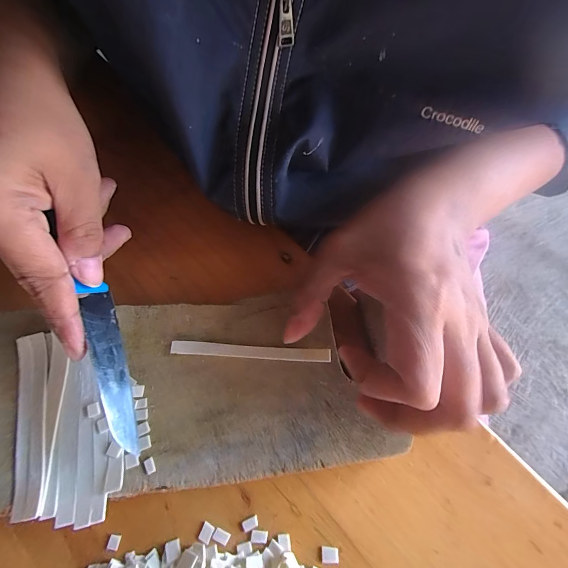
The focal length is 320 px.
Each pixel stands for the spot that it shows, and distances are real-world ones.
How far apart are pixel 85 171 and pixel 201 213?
0.087m

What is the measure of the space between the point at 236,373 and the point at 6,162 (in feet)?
0.497

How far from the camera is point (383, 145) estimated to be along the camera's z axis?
7.18 inches

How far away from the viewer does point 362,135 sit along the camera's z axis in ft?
0.600

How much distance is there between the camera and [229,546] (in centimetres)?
18.1

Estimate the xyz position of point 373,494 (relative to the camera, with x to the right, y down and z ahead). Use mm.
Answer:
(49, 116, 191)

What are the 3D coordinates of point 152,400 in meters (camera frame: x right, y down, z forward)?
(-0.075, 0.065, 0.187)

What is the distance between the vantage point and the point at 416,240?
0.159 meters

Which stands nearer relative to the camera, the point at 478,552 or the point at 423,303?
the point at 423,303

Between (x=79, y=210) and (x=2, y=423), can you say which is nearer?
(x=79, y=210)

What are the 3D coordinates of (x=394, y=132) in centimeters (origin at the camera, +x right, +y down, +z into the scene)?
(6.3, -8.7, 17.9)

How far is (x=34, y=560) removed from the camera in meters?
0.176

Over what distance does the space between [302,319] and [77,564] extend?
6.80 inches

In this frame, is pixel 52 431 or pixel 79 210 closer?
pixel 79 210

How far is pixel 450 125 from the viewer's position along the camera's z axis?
173mm

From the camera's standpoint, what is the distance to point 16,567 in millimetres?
175

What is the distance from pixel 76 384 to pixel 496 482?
0.244m

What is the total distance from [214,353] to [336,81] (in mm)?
176

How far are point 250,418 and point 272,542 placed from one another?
0.207 ft

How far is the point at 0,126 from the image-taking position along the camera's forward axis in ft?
0.421

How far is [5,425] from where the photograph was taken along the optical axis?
179 mm
